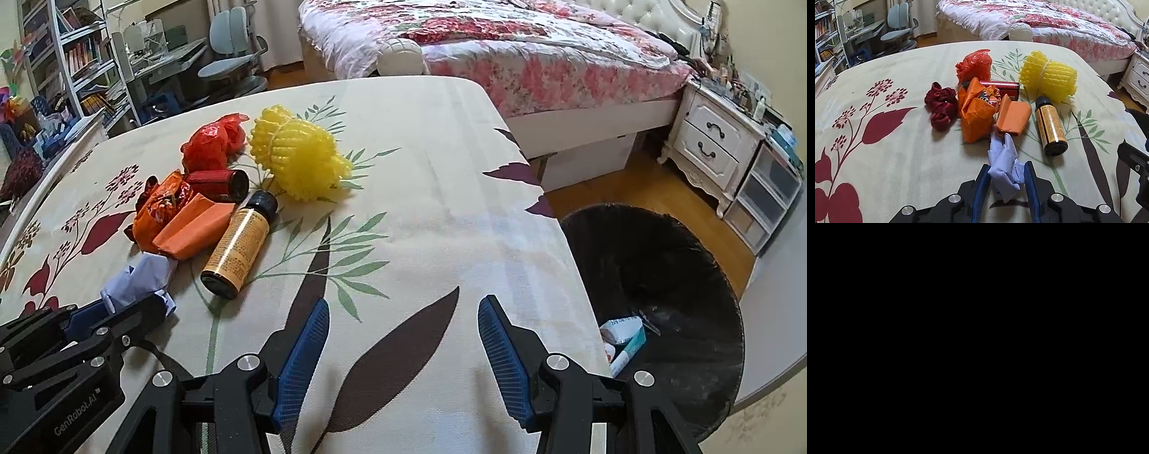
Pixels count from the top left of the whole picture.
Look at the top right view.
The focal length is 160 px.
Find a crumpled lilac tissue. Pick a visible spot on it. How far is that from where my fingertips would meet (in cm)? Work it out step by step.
Where the fingertips would meet: pixel (1005, 170), depth ≈ 13.1 cm
Crumpled lilac tissue: pixel (1004, 165), depth ≈ 10.3 cm
Ahead = object depth − fingertip depth = 10.3 − 13.1 = -2.8 cm
Right of the fingertips ≈ 0.0 cm
Down from the fingertips ≈ -1.1 cm
Total distance = √(ahead² + right² + down²) = √((-2.8)² + 0.0² + (-1.1)²) = 3.0 cm
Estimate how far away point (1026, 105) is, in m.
0.17
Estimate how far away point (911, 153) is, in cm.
13.8
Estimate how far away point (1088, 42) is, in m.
0.77
